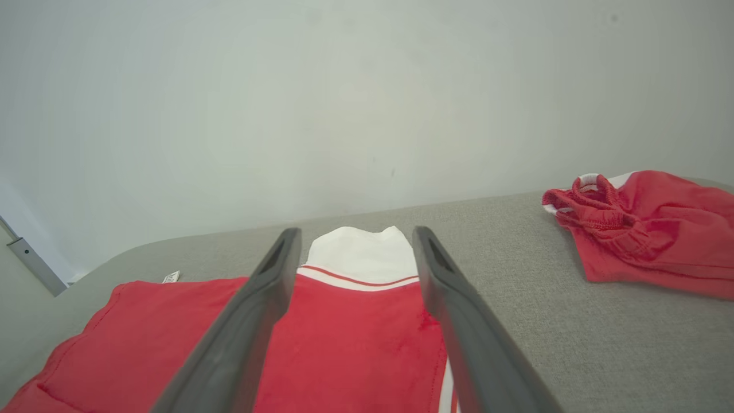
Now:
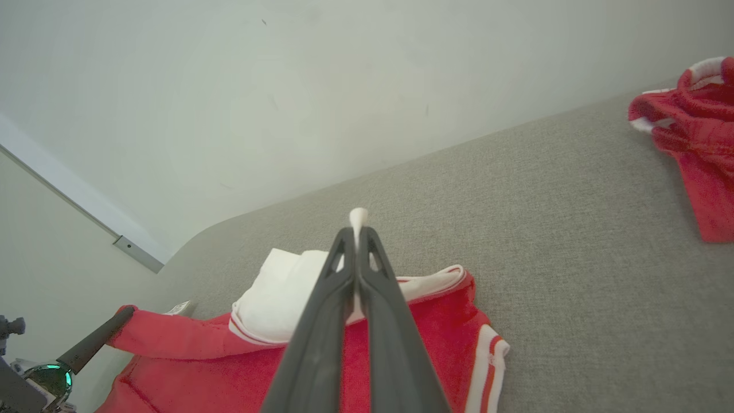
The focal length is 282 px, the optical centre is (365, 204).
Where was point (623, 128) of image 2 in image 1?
[537, 211]
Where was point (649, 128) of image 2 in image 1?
[554, 211]
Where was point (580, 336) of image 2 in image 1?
[516, 335]
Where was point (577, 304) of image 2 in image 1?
[513, 315]
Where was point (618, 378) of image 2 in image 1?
[542, 361]
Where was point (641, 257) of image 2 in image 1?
[551, 288]
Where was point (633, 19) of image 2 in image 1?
[543, 147]
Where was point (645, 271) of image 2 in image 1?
[554, 296]
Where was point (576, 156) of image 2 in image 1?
[508, 224]
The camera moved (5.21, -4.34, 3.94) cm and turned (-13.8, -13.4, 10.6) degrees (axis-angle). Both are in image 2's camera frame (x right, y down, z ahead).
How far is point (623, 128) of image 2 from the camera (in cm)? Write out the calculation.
In image 1: (537, 211)
Lens distortion: too large to triangulate
Estimated depth ≈ 21.1 cm
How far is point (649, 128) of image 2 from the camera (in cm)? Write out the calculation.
In image 1: (554, 211)
Lens distortion: too large to triangulate
Estimated depth ≈ 18.0 cm
